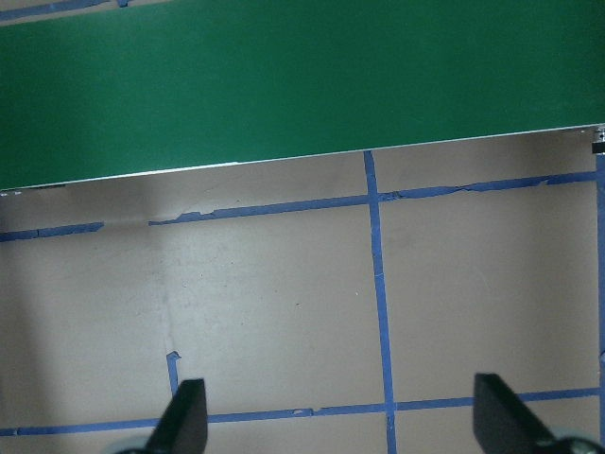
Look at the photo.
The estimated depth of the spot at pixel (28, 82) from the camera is 40.3 centimeters.
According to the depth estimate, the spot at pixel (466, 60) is 38.3 centimeters from the camera.
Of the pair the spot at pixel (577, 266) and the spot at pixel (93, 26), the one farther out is the spot at pixel (577, 266).
